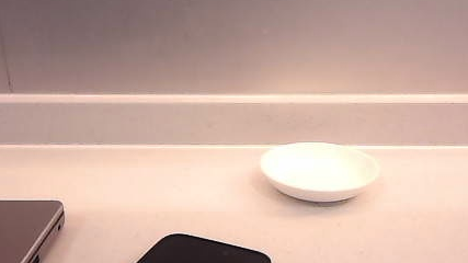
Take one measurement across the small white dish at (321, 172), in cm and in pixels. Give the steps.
True size ≈ 10.0 cm
Edge pixels: (263, 172), (378, 172)
Size in the image = 378 - 263 = 115 px
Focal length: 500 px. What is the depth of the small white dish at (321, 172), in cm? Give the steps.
Depth = focal length × true size / size in the image = 500 × 10.0 / 115 = 43.5 cm
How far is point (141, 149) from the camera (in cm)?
52.6
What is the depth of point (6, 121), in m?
0.525
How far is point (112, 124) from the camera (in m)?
0.524
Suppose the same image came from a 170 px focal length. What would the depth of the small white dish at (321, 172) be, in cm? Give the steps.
Depth = focal length × true size / size in the image = 170 × 10.0 / 115 = 14.8 cm
